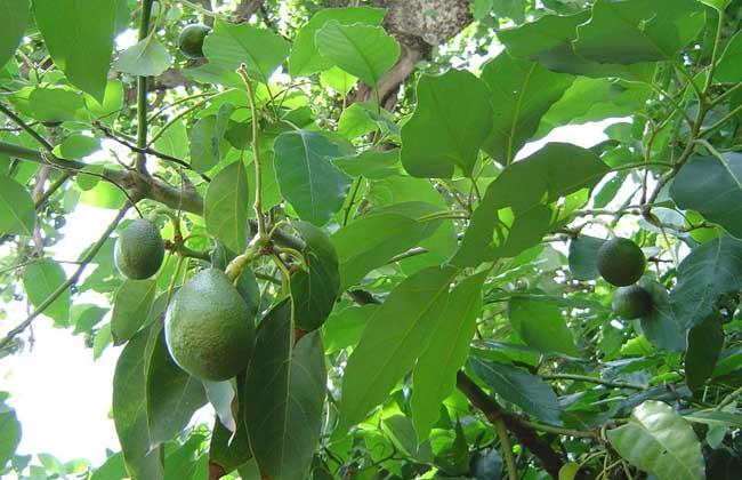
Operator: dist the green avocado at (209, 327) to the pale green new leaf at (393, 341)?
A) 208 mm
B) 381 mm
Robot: A)
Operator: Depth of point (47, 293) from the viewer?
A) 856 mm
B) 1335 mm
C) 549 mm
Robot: B)
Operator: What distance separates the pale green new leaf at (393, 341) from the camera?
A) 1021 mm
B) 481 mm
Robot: A)
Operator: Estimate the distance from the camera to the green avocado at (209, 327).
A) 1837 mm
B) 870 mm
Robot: B)
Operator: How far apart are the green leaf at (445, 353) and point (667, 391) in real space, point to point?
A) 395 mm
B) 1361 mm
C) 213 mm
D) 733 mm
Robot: A)
